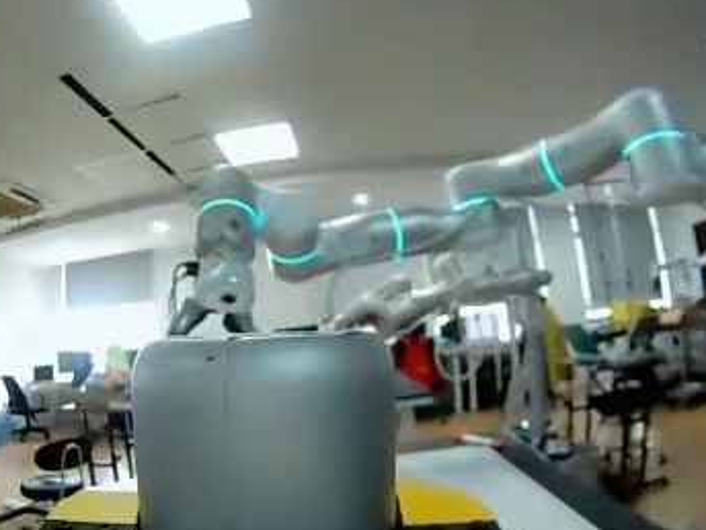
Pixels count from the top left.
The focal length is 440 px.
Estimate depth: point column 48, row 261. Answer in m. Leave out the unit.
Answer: 4.81
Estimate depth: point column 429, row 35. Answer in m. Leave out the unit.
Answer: 2.36
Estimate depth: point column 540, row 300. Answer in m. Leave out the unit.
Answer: 2.31
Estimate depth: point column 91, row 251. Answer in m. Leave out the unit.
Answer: 4.87
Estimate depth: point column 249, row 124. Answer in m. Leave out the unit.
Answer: 3.14
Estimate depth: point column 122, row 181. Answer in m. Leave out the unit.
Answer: 3.63
